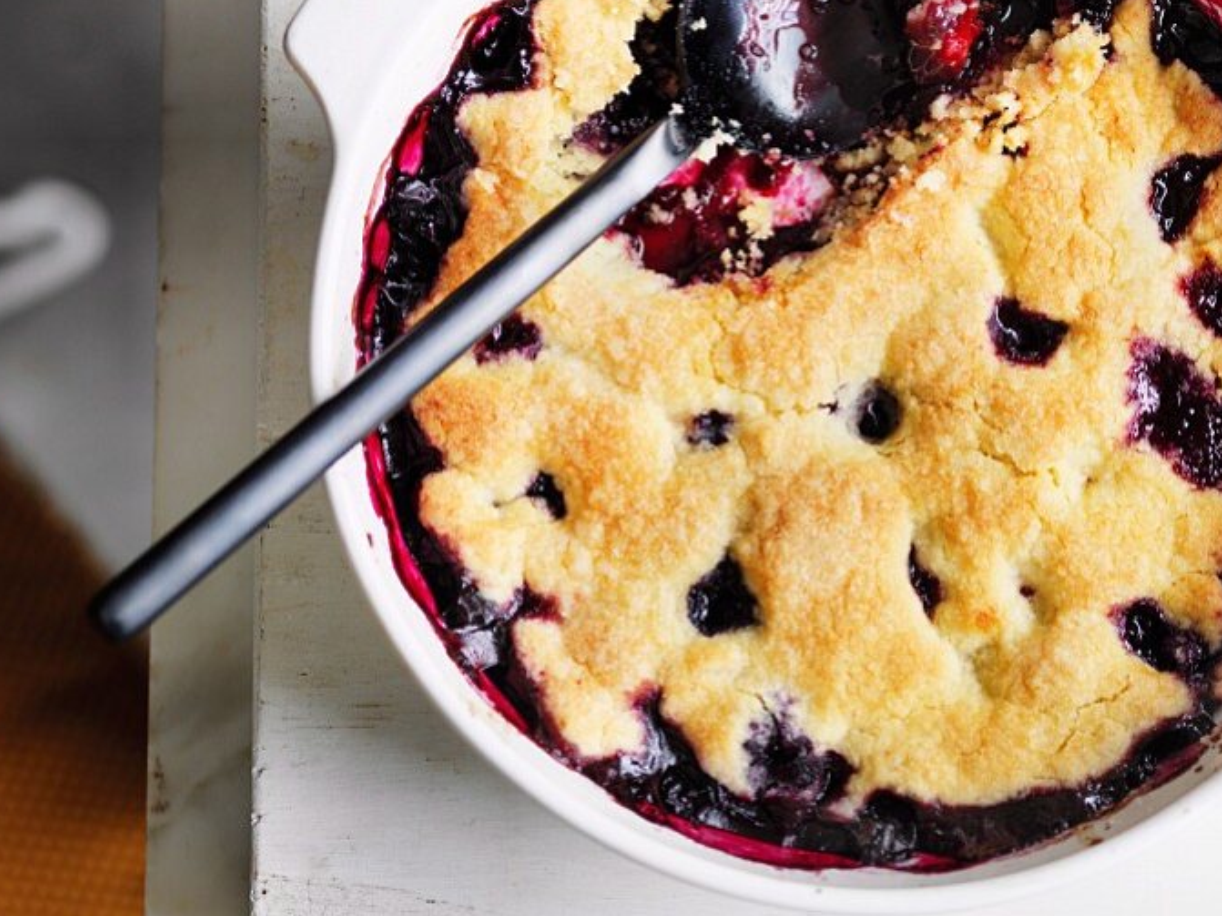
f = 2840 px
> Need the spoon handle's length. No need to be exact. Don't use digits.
One hundred sixty-four millimetres.
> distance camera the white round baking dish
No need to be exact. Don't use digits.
Six hundred forty-seven millimetres.
